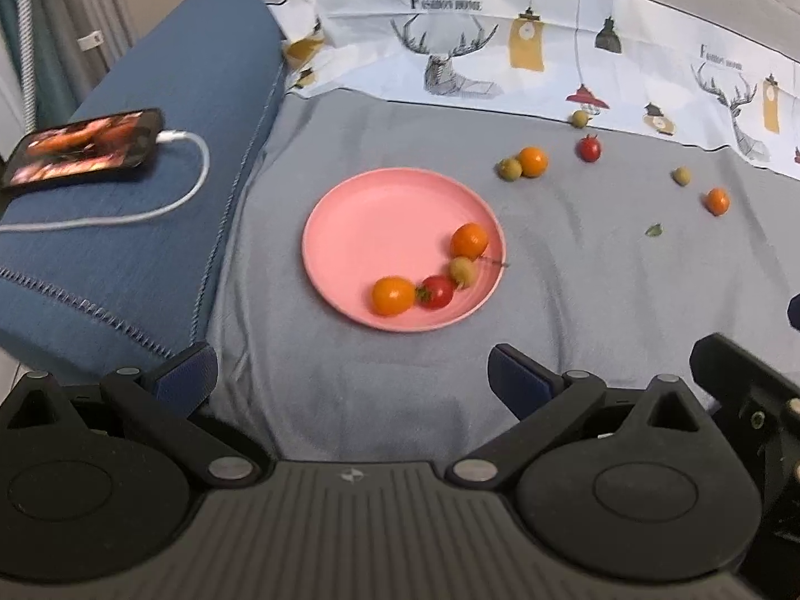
the cherry tomato at column 436, row 292 grasp width:
0.037 metres
the grey cloth at column 617, row 302 / the plate at column 389, row 222 distance:
0.262 metres
the yellow-green fruit at column 507, row 168 range from camera:
0.488 metres
